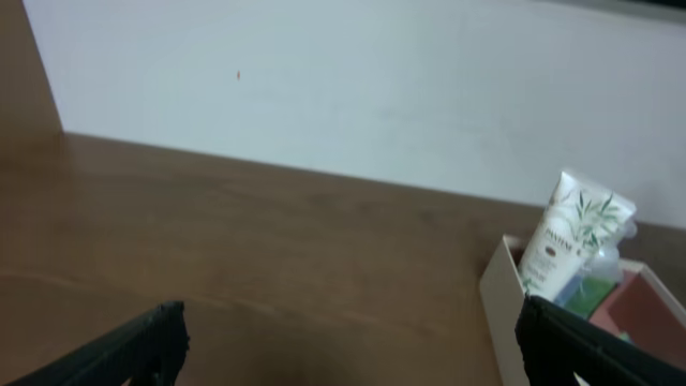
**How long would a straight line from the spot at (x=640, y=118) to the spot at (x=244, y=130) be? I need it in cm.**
The real-world distance between the spot at (x=640, y=118) and the spot at (x=244, y=130) is approximately 72.1 cm.

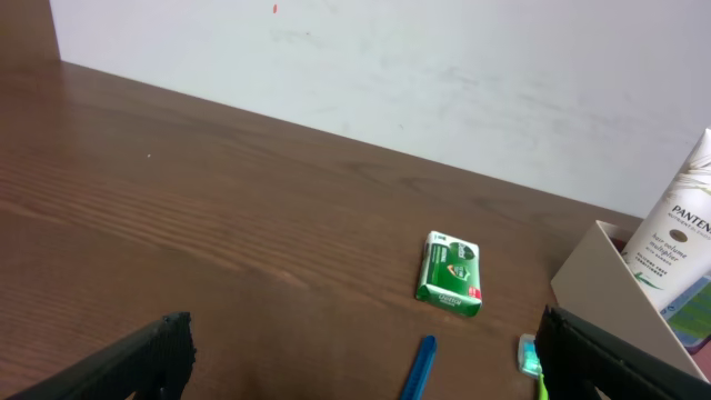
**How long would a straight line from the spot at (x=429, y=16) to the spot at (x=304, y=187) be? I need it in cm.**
The real-world distance between the spot at (x=429, y=16) and the spot at (x=304, y=187) is approximately 30.1 cm.

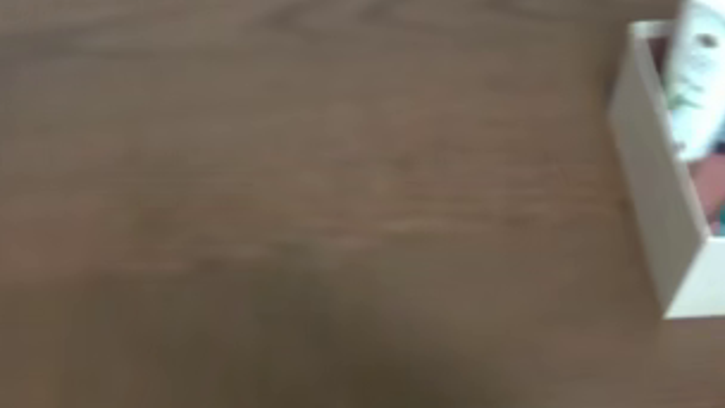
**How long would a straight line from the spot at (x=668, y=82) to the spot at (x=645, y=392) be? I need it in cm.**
The real-world distance between the spot at (x=668, y=82) and the spot at (x=645, y=392) is approximately 20.6 cm.

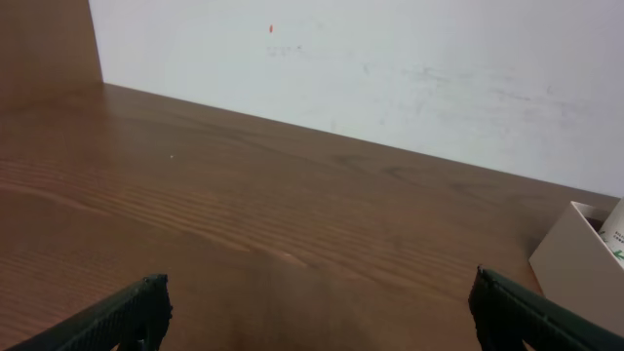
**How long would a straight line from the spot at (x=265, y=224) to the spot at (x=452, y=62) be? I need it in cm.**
The real-world distance between the spot at (x=265, y=224) and the spot at (x=452, y=62) is approximately 40.7 cm.

